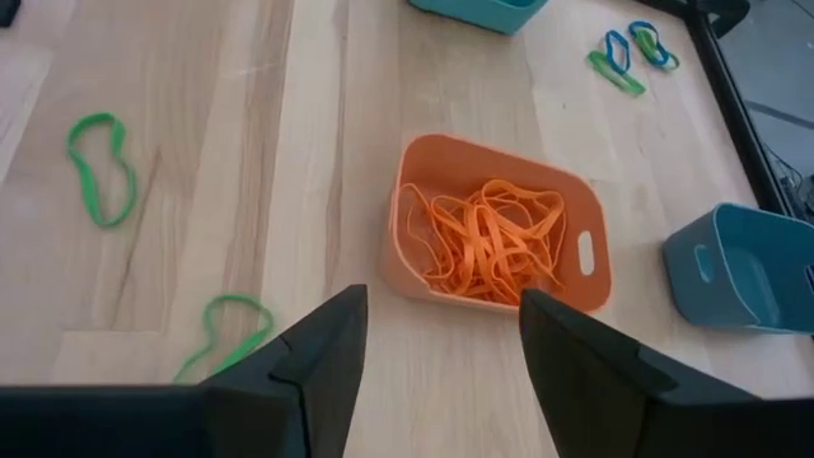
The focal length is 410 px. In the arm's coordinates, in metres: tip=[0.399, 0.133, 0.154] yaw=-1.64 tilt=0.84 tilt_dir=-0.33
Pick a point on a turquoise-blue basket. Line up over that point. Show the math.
Turquoise-blue basket: pixel (739, 256)
Where the gripper would land: (350, 372)
Error right in the picture ≈ 0.392 m
Error up in the picture ≈ 0.128 m
Picture right, in the arm's axes = (cos(yaw), sin(yaw)) = (cos(-1.64), sin(-1.64)) = (-0.069, -0.998)
Picture up, in the arm's axes = (-sin(yaw), cos(yaw)) = (0.998, -0.069)
Move = error right * picture right + error up * picture up = 0.392 * (-0.069, -0.998) + 0.128 * (0.998, -0.069) = (0.101, -0.400) m
Target = tip + move = (0.399, 0.133) + (0.101, -0.400) = (0.500, -0.267) m
Distance to move = sqrt(0.101^2 + (-0.400)^2) = 0.413 m
Lined up already (within 0.02 m)? 0.413 >= 0.02, so no
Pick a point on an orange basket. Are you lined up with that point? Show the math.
Orange basket: pixel (448, 164)
Where the gripper would land: (350, 372)
Error right in the picture ≈ 0.055 m
Error up in the picture ≈ 0.136 m
Picture right, in the arm's axes = (cos(yaw), sin(yaw)) = (cos(-1.64), sin(-1.64)) = (-0.069, -0.998)
Picture up, in the arm's axes = (-sin(yaw), cos(yaw)) = (0.998, -0.069)
Move = error right * picture right + error up * picture up = 0.055 * (-0.069, -0.998) + 0.136 * (0.998, -0.069) = (0.132, -0.064) m
Target = tip + move = (0.399, 0.133) + (0.132, -0.064) = (0.531, 0.069) m
Distance to move = sqrt(0.132^2 + (-0.064)^2) = 0.147 m
Lined up (within 0.02 m)? 0.147 >= 0.02, so no
